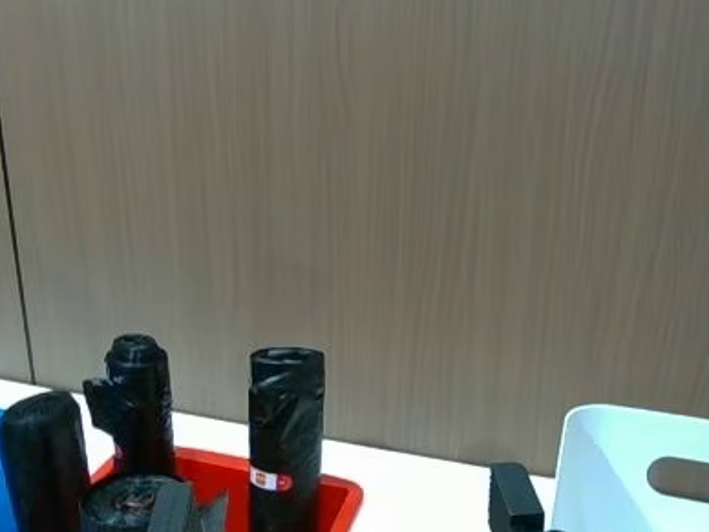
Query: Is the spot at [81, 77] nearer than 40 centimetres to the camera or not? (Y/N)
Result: N
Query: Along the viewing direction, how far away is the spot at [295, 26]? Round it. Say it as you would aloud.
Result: fifty-five centimetres
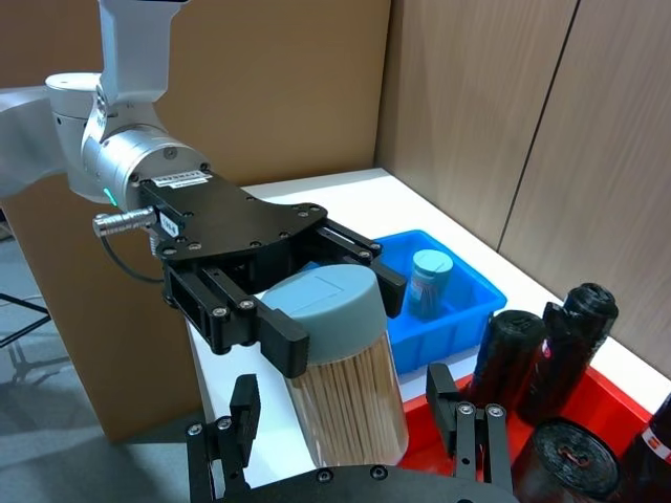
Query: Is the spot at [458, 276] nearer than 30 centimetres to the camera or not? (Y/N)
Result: N
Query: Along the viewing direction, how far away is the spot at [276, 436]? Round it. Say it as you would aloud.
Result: forty centimetres
